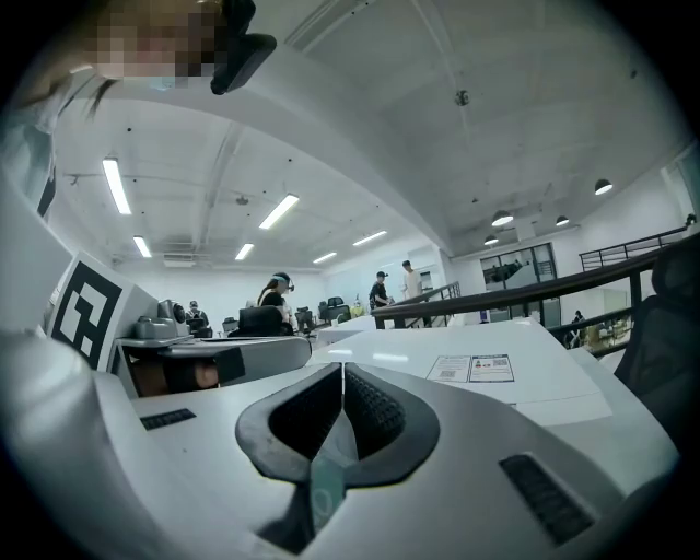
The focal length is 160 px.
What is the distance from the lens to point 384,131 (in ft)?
6.33

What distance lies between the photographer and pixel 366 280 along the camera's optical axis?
541.6cm

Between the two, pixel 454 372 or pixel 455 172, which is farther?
pixel 455 172

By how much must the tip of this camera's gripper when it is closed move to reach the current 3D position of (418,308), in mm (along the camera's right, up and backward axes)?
(394, -105, -764)

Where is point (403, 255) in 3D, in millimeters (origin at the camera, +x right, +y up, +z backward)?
(1674, 785, -4914)

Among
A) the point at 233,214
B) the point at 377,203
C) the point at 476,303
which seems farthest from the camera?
the point at 377,203

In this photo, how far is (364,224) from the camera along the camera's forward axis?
5.19m

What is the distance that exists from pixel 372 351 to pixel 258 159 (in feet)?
10.34

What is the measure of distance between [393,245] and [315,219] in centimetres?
253.1

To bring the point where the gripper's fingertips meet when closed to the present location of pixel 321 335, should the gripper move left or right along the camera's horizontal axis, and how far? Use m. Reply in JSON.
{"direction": "left", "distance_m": 0.362}

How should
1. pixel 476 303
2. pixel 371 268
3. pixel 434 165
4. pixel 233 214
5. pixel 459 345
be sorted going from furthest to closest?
pixel 371 268 > pixel 233 214 > pixel 434 165 > pixel 476 303 > pixel 459 345

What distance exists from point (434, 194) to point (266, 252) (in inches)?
212.35

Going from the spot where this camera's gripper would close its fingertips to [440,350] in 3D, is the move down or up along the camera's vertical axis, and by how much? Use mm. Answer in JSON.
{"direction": "down", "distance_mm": 63}

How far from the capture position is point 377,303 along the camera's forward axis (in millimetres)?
3430

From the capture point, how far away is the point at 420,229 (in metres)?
2.71

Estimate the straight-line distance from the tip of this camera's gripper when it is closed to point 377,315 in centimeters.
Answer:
96.4

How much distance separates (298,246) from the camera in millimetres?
5939

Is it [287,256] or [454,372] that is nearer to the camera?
[454,372]

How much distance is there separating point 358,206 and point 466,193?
288.5 centimetres

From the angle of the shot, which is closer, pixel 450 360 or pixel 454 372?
pixel 454 372

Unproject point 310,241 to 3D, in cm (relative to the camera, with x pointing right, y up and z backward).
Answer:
(-139.6, 141.9, -571.2)

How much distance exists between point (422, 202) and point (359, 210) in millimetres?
2174

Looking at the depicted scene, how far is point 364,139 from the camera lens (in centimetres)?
122.6

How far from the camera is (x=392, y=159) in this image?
1.72m

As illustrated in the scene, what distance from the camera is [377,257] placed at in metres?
5.34

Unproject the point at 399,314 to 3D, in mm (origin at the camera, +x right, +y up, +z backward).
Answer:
(299, -200, -934)

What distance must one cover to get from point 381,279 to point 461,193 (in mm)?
3086
